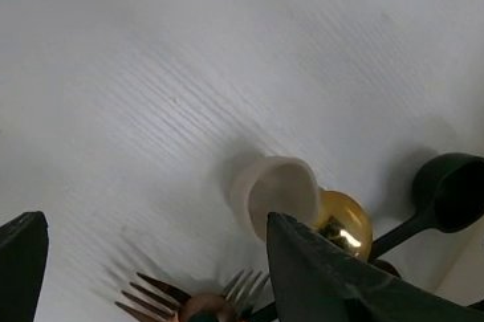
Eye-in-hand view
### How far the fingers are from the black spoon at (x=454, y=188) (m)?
0.237 metres

